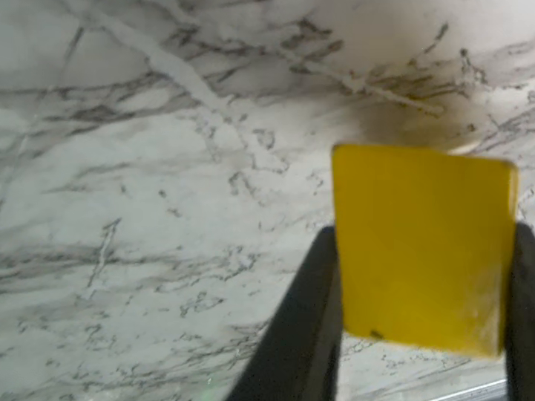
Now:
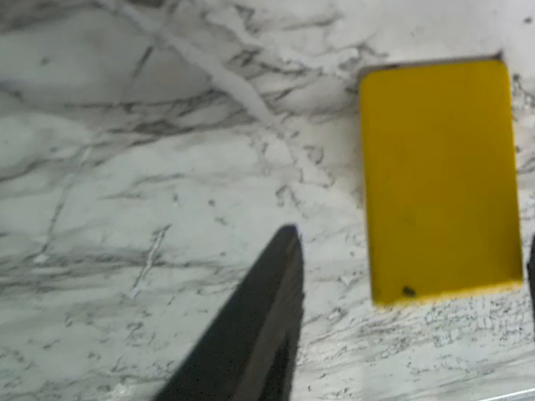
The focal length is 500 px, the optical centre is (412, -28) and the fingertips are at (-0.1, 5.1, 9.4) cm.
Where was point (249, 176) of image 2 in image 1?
[199, 163]
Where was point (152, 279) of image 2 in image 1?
[107, 277]
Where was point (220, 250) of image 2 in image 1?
[176, 244]
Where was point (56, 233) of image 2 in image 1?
out of view
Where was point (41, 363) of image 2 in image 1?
out of view
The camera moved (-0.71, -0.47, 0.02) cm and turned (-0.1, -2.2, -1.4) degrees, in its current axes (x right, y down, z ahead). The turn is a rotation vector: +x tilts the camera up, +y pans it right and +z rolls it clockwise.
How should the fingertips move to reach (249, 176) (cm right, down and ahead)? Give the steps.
Match in image 1: (199, 163)
Lens distortion: small
Without the rotation = (199, 163) rotated by (0.1, 2.2, 1.4) degrees = (217, 154)
Shift in x = 217 - 249 = -32 px
Pixels from centre = 217 - 412 = -195 px
Depth = (focal length * move right - pixels from centre * move ahead) / shift = (500 * (-0.71) - (-195) * 0.02) / (-32) = (-355 - (-3.9)) / (-32) = -351.1 / (-32) = 11.0 cm
Right of the camera ≈ -3.6 cm
Down from the camera ≈ 4.2 cm
Offset = (right, down, depth) - fingertips = (-3.6, 4.2, 11.0) - (-0.1, 5.1, 9.4) = (-3.5, -0.9, 1.6) cm
If I closed now, would that point be between the fingertips? no
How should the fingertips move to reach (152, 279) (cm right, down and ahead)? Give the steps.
Match in image 1: (107, 277)
Lens distortion: small
Without the rotation = (107, 277) rotated by (0.1, 2.2, 1.4) degrees = (126, 262)
Shift in x = 126 - 152 = -26 px
Pixels from centre = 126 - 412 = -286 px
Depth = (focal length * move right - pixels from centre * move ahead) / shift = (500 * (-0.71) - (-286) * 0.02) / (-26) = (-355 - (-5.72)) / (-26) = -349.28 / (-26) = 13.4 cm
Right of the camera ≈ -7.0 cm
Down from the camera ≈ 7.7 cm
Offset = (right, down, depth) - fingertips = (-7.0, 7.7, 13.4) - (-0.1, 5.1, 9.4) = (-6.9, 2.6, 4.0) cm
If I closed now, would that point be between the fingertips? no
